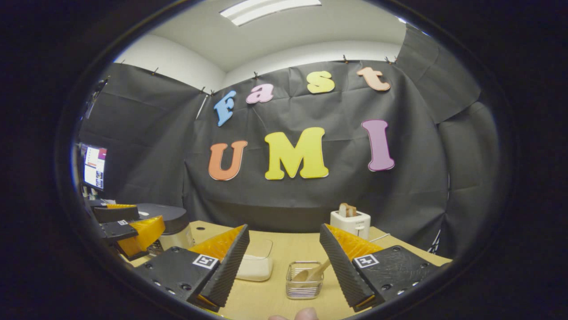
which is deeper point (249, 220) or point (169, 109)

Point (169, 109).

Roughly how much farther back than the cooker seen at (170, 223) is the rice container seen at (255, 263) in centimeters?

6.6 centimeters.

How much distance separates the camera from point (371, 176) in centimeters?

64.5 centimeters.

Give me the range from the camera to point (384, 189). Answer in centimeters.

61.9 centimeters.

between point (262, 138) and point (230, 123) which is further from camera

Point (230, 123).

